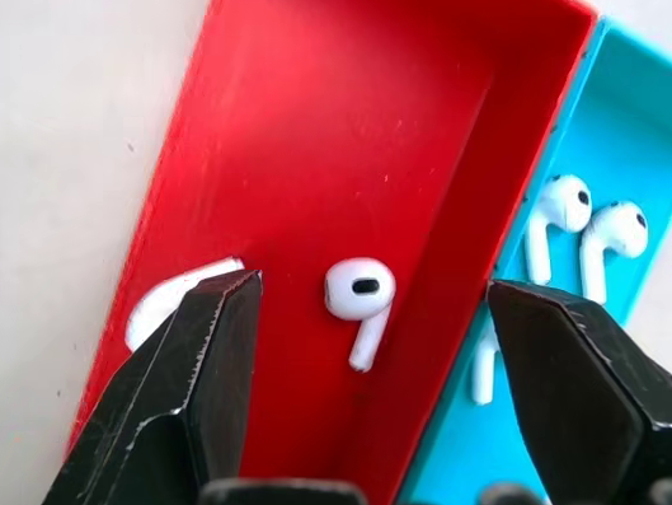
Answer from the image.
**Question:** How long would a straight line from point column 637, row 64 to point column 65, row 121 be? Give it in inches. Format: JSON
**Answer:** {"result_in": 4.9}

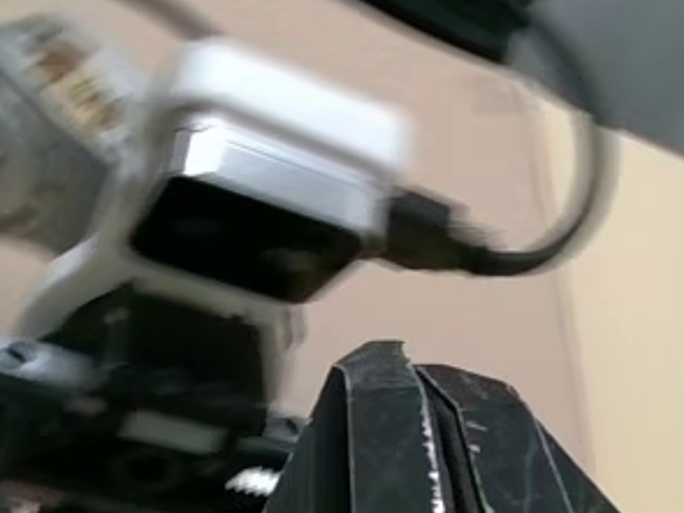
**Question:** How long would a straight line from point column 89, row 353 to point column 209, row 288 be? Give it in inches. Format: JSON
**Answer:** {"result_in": 1.1}

